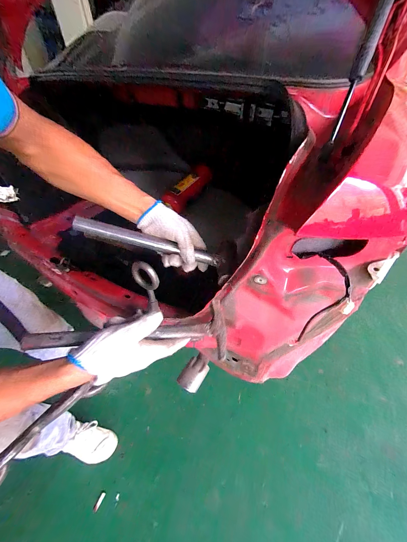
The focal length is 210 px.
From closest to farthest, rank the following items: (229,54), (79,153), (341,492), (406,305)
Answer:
(79,153) → (229,54) → (341,492) → (406,305)

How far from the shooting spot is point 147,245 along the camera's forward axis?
1.351 feet

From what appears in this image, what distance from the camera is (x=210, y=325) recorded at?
1.169 feet

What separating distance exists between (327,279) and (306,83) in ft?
1.35

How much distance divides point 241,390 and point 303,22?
127.1 cm

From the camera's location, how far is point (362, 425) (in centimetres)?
87.0

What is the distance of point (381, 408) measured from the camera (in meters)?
0.92

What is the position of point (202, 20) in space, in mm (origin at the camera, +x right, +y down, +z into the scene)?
(-4, -735, 627)

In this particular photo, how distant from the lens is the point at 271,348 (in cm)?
49.0

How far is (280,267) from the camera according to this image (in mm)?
396

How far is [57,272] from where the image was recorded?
0.64m

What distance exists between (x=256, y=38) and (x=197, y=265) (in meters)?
0.68

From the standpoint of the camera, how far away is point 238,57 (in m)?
0.67

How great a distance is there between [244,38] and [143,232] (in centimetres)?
66.8

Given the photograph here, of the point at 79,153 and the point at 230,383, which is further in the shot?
the point at 230,383

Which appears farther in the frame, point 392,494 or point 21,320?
point 392,494

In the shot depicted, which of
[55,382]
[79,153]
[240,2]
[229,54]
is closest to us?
[55,382]

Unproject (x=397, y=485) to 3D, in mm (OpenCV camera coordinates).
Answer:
(688, 760, 758)

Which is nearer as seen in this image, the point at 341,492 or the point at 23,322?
the point at 23,322

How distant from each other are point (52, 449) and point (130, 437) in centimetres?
26.3

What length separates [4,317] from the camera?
1.722 ft

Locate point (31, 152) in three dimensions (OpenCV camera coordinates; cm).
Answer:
(-27.6, -19.0, 34.2)

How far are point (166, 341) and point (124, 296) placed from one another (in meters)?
0.29
